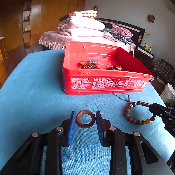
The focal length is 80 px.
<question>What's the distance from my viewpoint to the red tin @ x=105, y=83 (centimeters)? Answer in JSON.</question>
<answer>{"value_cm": 17.5}</answer>
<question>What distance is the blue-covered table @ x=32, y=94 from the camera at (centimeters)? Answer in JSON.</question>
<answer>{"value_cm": 16.8}</answer>
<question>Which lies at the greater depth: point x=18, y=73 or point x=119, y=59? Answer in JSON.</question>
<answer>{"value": "point x=119, y=59"}</answer>
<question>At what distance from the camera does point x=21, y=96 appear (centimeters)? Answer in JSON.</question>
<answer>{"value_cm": 15.6}</answer>
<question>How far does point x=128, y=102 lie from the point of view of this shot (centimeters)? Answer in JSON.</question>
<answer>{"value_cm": 19.0}</answer>
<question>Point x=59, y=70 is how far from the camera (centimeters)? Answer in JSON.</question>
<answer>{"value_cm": 25.0}</answer>
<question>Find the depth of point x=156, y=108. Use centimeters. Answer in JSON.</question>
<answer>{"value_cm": 12.6}</answer>
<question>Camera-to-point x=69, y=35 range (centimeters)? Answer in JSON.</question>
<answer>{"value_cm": 93.4}</answer>
